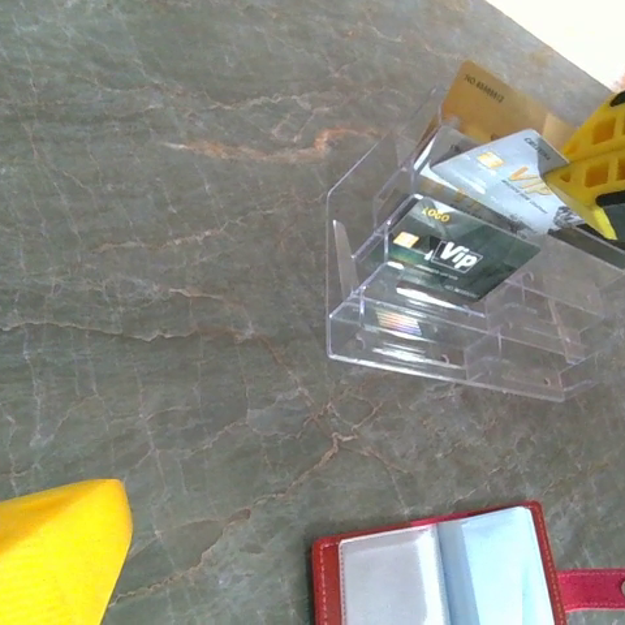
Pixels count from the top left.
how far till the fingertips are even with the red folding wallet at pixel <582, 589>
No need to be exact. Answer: 136 mm
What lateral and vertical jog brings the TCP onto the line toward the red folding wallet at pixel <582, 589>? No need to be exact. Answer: right 125 mm, down 211 mm
